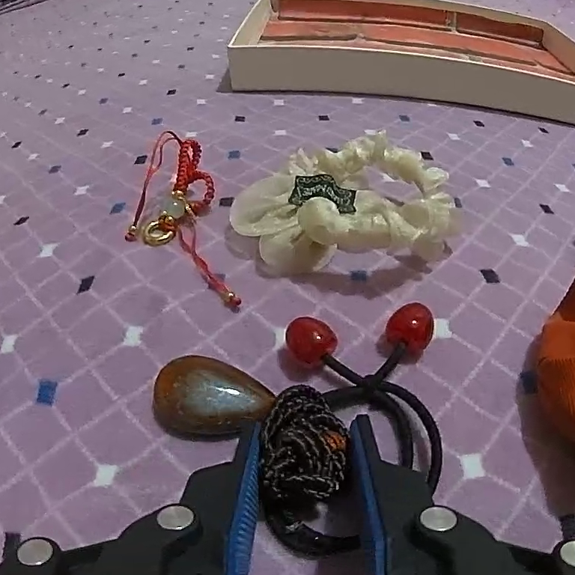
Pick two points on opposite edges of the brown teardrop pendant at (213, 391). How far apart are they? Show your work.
Real size: about 2.3 cm
Opposite edges: (209, 436), (217, 359)
Apparent size = sqrt((217 - 209)^2 + (436 - 359)^2) = 77 px
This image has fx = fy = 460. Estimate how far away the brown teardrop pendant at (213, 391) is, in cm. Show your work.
Depth = focal length * real size / apparent size = 460 * 2.3 / 77 = 13.7 cm
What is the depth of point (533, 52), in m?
0.41
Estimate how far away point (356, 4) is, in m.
0.43
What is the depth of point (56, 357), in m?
0.14
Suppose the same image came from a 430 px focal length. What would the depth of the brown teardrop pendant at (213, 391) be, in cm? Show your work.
Depth = focal length * real size / apparent size = 430 * 2.3 / 77 = 12.8 cm
